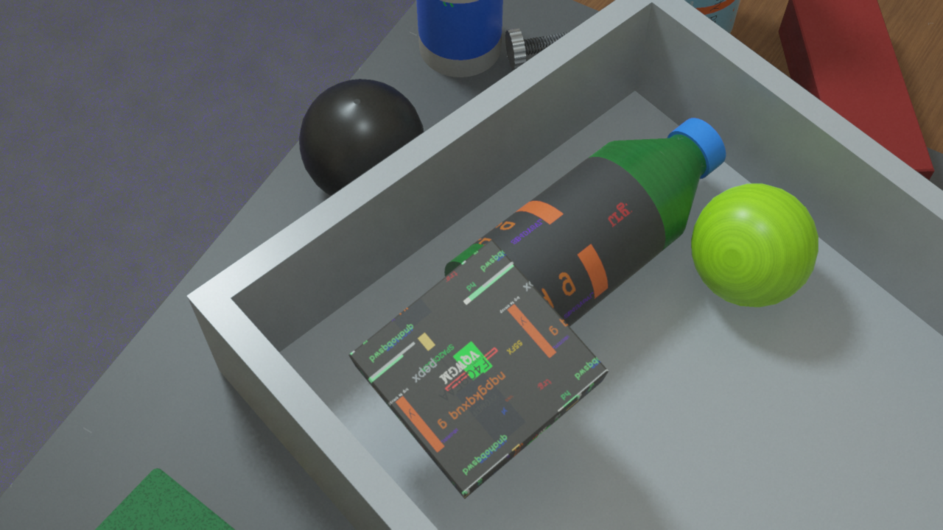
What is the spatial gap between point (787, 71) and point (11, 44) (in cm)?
154.2

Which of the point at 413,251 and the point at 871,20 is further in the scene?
the point at 871,20

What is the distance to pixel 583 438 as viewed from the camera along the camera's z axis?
546 mm

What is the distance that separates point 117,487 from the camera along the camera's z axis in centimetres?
53.6

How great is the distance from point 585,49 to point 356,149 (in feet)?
0.422

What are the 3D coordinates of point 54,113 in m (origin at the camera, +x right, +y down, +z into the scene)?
(-0.661, -0.240, 1.786)

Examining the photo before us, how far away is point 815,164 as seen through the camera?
57.3 cm

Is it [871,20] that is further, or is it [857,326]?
[871,20]

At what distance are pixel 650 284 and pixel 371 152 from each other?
0.526ft

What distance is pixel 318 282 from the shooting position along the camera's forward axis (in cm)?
55.0

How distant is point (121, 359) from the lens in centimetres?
57.1

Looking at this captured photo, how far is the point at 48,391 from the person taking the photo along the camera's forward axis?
5.030ft

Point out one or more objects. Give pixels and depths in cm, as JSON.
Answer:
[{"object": "ball", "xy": [354, 131], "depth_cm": 56.8}, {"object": "bottle", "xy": [606, 216], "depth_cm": 54.2}]

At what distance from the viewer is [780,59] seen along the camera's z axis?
678mm

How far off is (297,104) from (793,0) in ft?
4.051

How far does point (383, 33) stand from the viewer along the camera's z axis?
1.876 m

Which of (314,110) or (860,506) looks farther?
(314,110)

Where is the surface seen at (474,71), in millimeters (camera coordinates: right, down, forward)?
(2, -115, 666)
